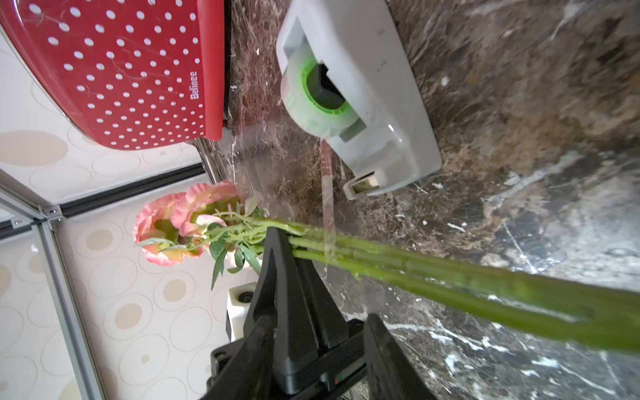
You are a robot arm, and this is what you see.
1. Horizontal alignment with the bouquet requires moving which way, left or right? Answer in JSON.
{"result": "left"}
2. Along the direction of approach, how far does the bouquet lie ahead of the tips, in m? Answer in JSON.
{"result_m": 0.11}
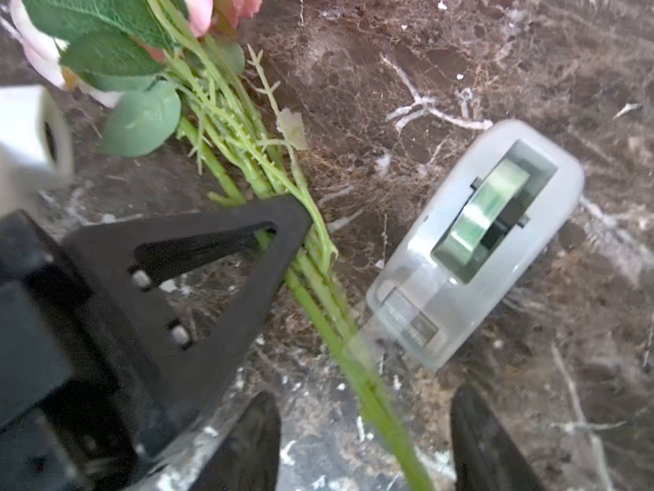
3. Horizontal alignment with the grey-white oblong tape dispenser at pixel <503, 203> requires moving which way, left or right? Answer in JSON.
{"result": "right"}
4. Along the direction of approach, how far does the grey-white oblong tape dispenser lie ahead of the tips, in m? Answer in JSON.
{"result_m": 0.08}
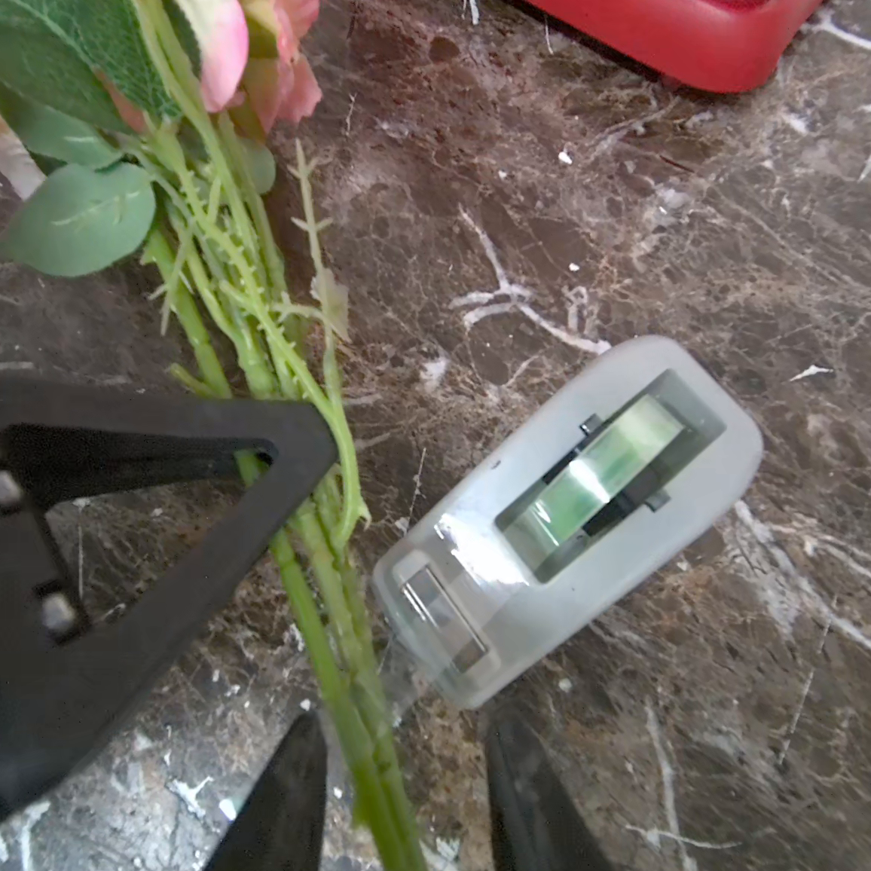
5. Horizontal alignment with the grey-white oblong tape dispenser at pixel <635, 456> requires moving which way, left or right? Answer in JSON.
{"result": "right"}
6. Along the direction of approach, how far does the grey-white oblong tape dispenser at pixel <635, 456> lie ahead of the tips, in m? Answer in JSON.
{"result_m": 0.05}
